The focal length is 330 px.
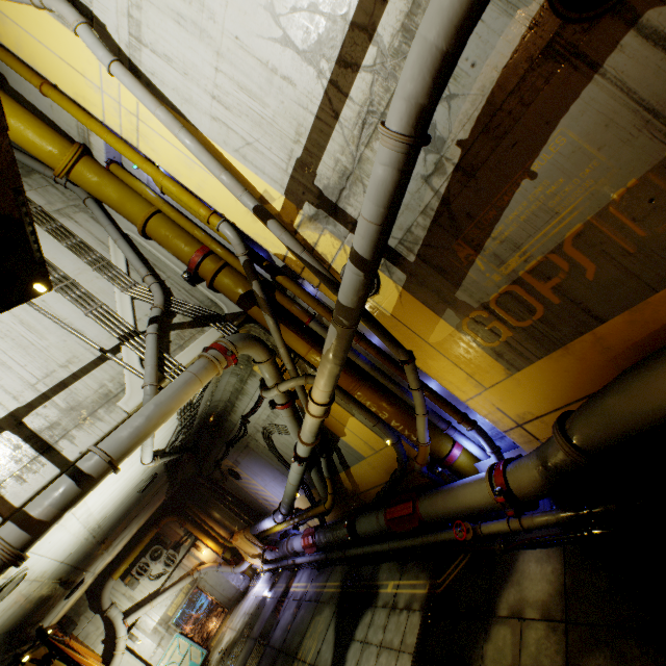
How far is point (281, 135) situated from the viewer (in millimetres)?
5664

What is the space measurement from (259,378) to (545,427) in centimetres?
761

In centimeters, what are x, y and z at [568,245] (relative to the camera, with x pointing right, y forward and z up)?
(331, 468, 123)

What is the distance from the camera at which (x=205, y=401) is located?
1127 cm

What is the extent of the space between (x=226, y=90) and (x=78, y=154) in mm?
4440

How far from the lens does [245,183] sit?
656cm

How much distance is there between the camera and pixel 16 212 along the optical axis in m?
3.19

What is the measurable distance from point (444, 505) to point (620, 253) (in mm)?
6107

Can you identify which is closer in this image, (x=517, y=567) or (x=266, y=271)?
(x=517, y=567)

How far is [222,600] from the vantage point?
19.5 m

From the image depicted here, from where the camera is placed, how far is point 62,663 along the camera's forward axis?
1173 cm

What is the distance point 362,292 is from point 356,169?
79.7 inches

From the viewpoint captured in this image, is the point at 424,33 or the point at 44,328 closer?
the point at 424,33

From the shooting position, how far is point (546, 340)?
5602 millimetres

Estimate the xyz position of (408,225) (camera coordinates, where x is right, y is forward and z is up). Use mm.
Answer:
(1258, 5551, 1795)

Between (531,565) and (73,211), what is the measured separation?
41.1ft

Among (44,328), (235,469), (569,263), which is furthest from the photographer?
(235,469)

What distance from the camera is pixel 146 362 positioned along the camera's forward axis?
6793mm

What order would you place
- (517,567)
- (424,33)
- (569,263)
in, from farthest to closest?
(517,567) > (569,263) > (424,33)

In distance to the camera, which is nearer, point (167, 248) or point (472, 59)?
point (472, 59)

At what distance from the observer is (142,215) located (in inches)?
326

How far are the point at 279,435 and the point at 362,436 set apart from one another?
12.4 ft

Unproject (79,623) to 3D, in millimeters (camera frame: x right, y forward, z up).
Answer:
(-12627, 16594, -14494)
